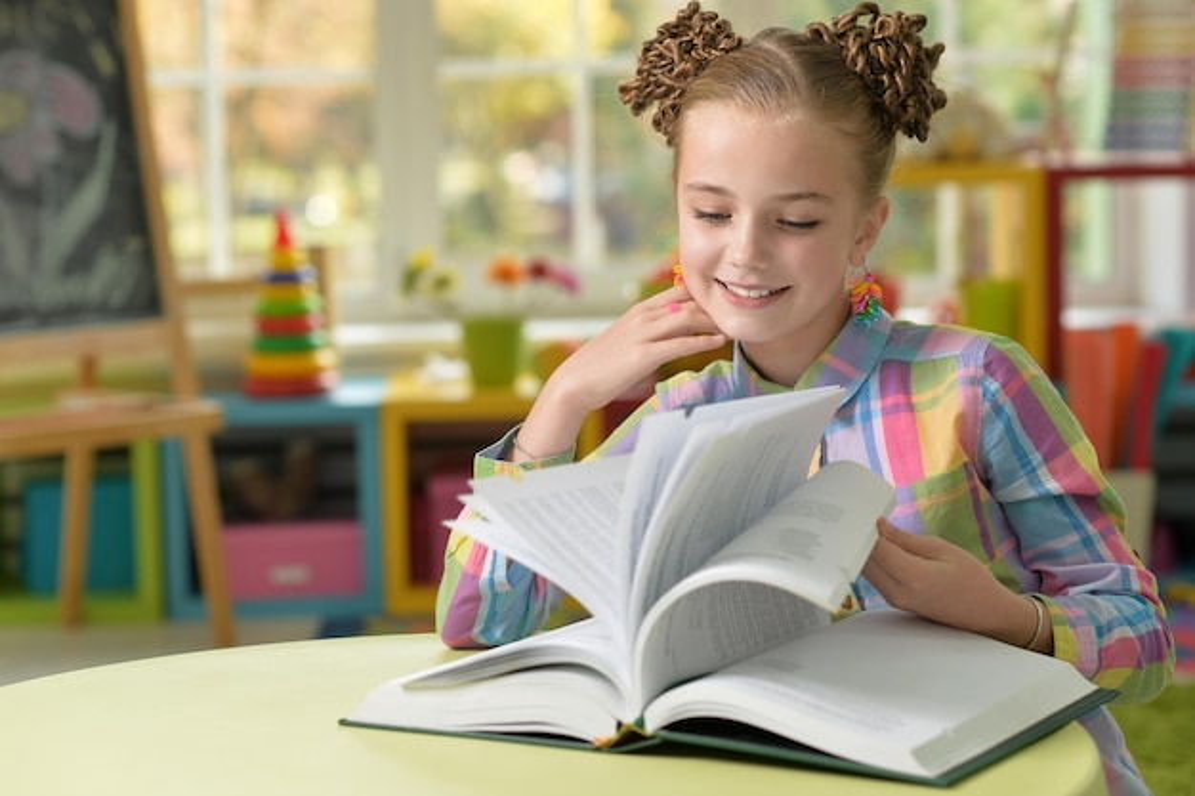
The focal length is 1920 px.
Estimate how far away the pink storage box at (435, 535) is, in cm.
362.9
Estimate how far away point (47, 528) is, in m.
3.727
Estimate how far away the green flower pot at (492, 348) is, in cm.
363.7
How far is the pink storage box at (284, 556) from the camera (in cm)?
364.3
